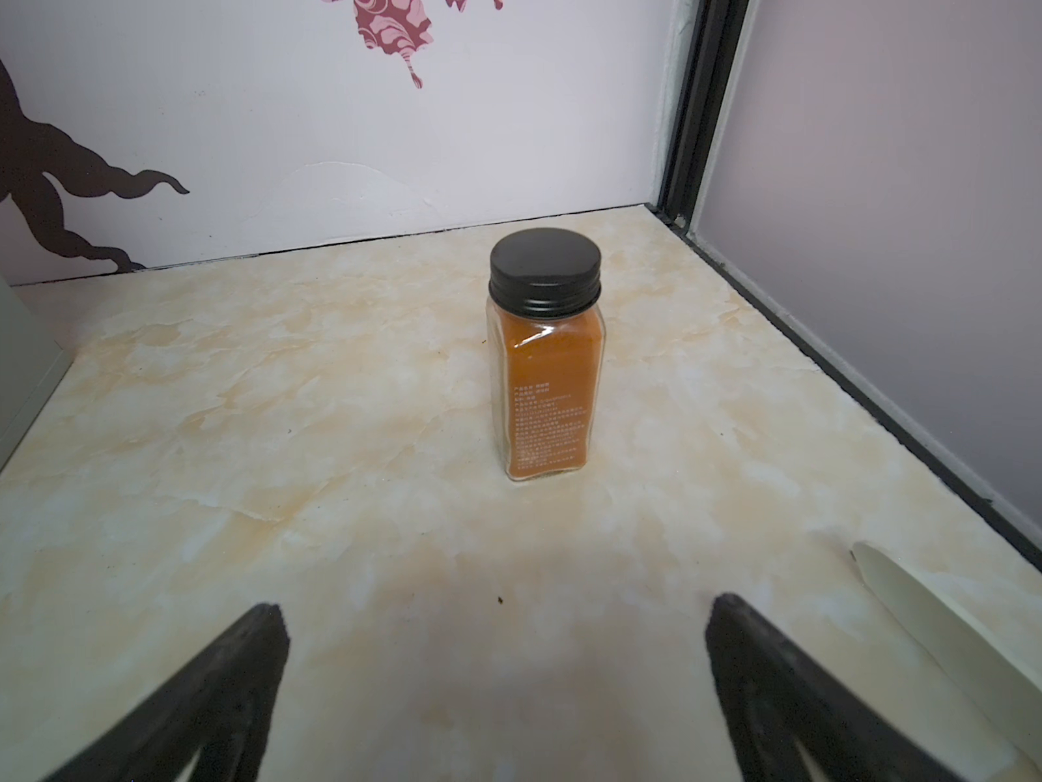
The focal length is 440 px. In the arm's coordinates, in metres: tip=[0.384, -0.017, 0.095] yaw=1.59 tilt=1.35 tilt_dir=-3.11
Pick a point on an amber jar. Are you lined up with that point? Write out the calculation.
Amber jar: pixel (544, 366)
Going straight down, the gripper lands at: (503, 737)
Offset right in the image ~ 0.021 m
Offset up in the image ~ 0.092 m
Image right, in the arm's axes = (cos(yaw), sin(yaw)) = (cos(1.59), sin(1.59)) = (-0.019, 1.000)
Image up, in the arm's axes = (-sin(yaw), cos(yaw)) = (-1.000, -0.019)
Move = offset right * image right + offset up * image up = 0.021 * (-0.019, 1.000) + 0.092 * (-1.000, -0.019) = (-0.092, 0.019) m
Target = tip + move = (0.384, -0.017) + (-0.092, 0.019) = (0.292, 0.002) m
Distance to move = sqrt((-0.092)**2 + 0.019**2) = 0.094 m
Lined up (within 0.02 m)? 0.094 >= 0.02, so no
